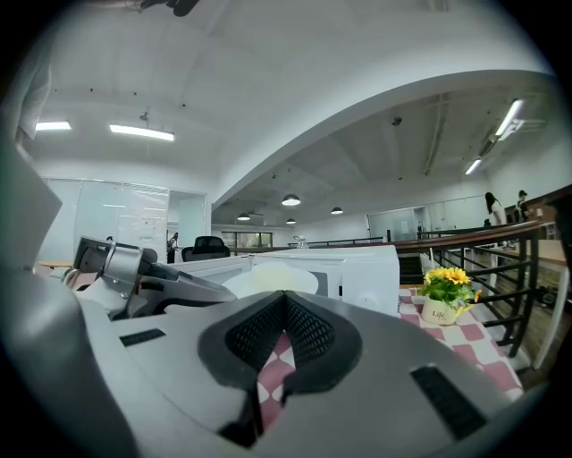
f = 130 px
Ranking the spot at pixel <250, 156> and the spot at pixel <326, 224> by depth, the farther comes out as the spot at pixel <326, 224>.
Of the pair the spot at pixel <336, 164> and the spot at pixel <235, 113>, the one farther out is the spot at pixel <336, 164>.
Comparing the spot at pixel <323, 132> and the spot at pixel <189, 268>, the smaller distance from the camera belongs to the spot at pixel <189, 268>.
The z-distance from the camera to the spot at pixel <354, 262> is 0.21 metres.
